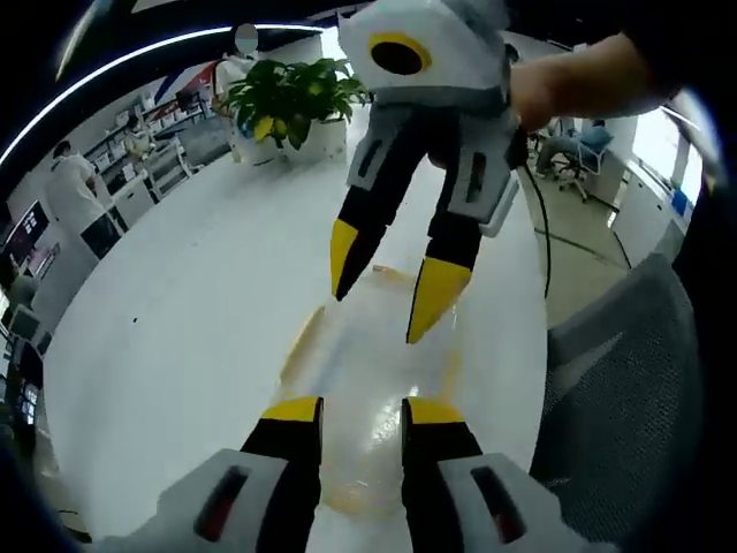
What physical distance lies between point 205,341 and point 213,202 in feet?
1.468

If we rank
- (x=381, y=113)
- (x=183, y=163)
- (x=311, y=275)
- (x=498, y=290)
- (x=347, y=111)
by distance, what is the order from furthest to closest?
(x=183, y=163), (x=347, y=111), (x=311, y=275), (x=498, y=290), (x=381, y=113)

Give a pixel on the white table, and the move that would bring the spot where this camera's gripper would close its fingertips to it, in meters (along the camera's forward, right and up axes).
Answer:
(196, 311), offset (0.170, -0.245, 0.011)

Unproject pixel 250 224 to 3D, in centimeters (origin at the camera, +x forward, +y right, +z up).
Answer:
(42.5, -22.2, 11.7)

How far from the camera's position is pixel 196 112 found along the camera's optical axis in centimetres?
278.2

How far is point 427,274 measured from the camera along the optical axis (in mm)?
112

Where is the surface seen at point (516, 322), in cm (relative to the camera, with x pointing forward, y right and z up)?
(24.4, 17.6, -4.4)

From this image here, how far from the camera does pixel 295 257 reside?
34.5 cm

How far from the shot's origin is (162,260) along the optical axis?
39.4 centimetres

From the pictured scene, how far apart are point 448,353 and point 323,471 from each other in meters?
0.167

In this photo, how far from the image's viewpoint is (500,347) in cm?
22.8

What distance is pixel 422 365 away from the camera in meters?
0.227

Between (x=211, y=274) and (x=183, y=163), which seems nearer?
(x=211, y=274)

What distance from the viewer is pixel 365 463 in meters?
0.169

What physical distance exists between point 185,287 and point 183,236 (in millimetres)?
200

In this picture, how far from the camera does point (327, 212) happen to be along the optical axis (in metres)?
0.416

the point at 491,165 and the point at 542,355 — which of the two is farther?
the point at 542,355

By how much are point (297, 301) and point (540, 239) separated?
6.294 feet
